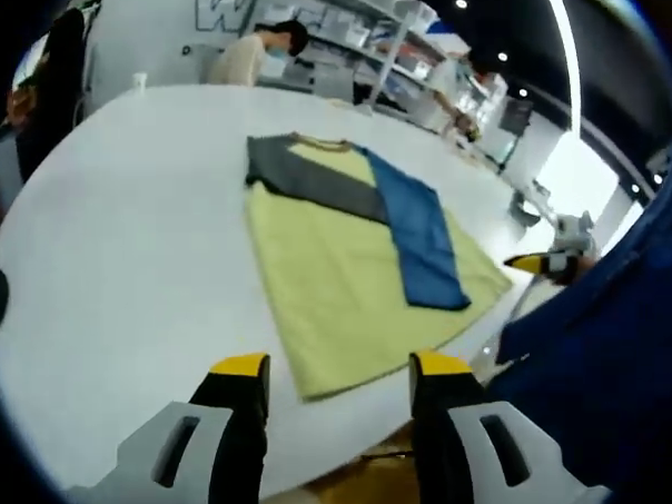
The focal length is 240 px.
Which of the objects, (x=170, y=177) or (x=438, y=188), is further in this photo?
(x=438, y=188)

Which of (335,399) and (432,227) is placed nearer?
(335,399)

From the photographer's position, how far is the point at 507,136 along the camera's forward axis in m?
3.550

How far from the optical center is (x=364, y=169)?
0.427m

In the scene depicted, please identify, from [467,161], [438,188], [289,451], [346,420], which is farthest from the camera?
[467,161]

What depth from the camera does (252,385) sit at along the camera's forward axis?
7.6 cm

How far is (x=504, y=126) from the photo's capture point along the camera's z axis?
1640mm

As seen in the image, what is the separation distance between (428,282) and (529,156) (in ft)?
19.085

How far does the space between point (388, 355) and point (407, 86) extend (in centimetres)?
386.7

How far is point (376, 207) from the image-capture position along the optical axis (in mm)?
327

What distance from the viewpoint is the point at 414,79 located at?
228.1 centimetres

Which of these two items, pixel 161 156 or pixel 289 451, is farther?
pixel 161 156

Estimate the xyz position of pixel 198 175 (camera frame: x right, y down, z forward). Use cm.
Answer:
(-17.7, -9.8, 25.6)

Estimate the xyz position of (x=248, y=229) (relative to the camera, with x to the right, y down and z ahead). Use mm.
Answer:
(-86, -22, 222)

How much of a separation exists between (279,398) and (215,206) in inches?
7.79

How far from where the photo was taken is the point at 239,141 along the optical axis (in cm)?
35.8

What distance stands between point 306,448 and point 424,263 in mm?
232

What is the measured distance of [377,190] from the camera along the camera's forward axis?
1.219 ft

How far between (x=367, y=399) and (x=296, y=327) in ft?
0.245

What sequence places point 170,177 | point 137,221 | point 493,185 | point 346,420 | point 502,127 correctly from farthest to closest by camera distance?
1. point 502,127
2. point 493,185
3. point 170,177
4. point 137,221
5. point 346,420

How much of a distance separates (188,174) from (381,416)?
0.331 metres

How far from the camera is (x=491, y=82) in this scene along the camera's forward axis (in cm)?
302.0

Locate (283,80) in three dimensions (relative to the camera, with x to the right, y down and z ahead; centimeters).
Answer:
(-49.4, -157.3, 172.2)
